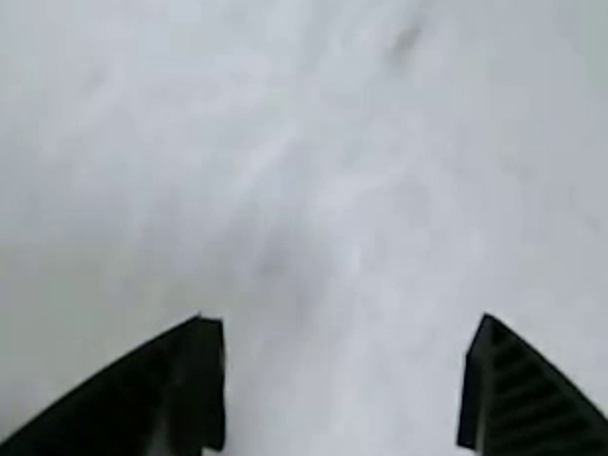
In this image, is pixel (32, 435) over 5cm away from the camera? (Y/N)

Y.

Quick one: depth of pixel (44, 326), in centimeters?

16.7cm.

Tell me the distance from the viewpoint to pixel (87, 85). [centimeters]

18.5cm.

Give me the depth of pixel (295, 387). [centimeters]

16.6cm.

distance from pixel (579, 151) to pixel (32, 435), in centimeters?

12.7cm.

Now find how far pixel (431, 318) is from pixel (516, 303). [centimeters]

1.7cm.

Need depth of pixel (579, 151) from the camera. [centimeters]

18.5cm.

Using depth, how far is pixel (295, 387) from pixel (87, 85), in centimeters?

7.6cm.

